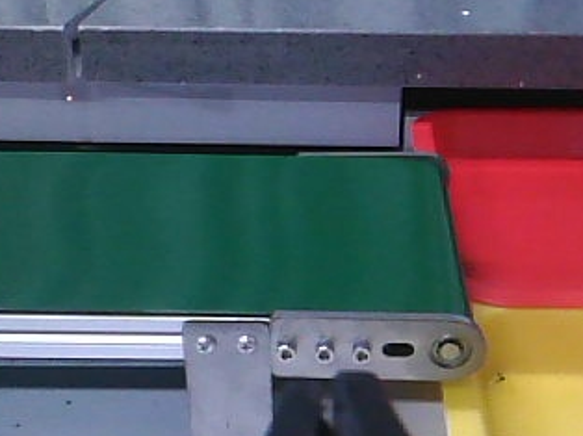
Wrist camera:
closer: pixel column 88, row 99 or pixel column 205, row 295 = Pixel column 205, row 295.
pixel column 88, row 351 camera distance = 35.4 centimeters.
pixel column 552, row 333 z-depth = 41.1 centimeters.
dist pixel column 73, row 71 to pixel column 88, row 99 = 2.6 centimeters.
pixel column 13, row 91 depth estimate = 64.7 centimeters.
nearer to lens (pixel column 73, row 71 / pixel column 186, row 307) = Pixel column 186, row 307.
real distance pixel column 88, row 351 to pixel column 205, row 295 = 4.9 centimeters.
